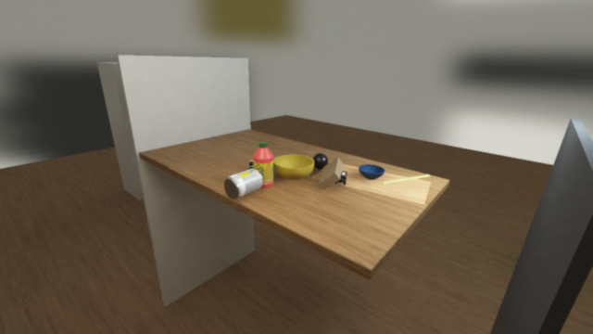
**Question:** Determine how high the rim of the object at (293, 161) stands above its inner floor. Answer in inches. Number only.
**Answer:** 2

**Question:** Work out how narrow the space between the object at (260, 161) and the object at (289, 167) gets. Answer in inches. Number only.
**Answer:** 1

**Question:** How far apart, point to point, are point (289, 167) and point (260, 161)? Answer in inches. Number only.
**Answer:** 9

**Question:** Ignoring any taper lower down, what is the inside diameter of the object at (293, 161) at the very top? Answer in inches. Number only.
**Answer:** 6

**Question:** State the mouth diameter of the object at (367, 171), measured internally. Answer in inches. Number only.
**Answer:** 4

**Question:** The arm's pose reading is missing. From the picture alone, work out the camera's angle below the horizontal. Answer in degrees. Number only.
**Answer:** 21

